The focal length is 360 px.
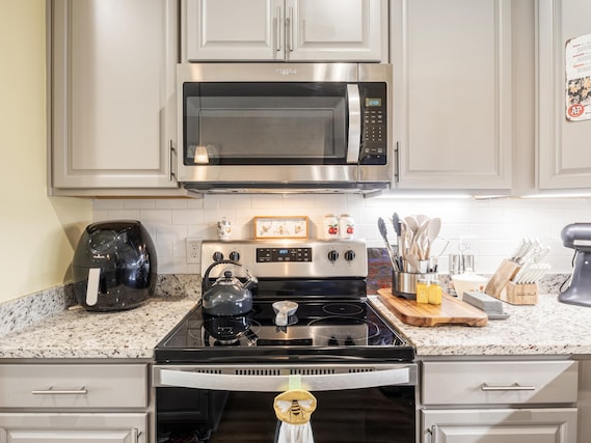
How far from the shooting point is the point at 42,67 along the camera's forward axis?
134 cm

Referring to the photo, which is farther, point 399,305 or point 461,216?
point 461,216

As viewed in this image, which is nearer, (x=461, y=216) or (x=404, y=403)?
(x=404, y=403)

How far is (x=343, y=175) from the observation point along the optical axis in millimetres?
1341

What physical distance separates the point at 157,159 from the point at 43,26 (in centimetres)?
66

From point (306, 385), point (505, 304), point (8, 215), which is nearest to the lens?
point (306, 385)

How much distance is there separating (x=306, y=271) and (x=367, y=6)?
3.57 ft

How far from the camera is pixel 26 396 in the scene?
1047 mm

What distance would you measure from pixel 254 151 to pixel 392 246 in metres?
0.81

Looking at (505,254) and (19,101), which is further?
(505,254)

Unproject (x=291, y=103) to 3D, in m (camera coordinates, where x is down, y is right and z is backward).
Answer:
(-0.44, -0.02, -1.34)

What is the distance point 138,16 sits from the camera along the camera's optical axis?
135cm

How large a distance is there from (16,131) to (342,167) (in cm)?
115

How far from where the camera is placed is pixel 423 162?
140cm

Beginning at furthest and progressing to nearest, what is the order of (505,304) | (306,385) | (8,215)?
(505,304), (8,215), (306,385)

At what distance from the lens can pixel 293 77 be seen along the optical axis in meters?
1.34

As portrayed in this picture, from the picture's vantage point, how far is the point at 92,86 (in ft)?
4.43

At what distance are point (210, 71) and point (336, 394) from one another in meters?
1.18

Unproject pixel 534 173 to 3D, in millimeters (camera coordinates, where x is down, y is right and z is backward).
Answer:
(-189, 943, -1438)

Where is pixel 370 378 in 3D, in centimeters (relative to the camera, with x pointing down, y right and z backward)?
(44, 21, -102)

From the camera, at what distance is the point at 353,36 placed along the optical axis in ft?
4.48

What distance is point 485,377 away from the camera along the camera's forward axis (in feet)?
3.53

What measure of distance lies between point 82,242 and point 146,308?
14.5 inches
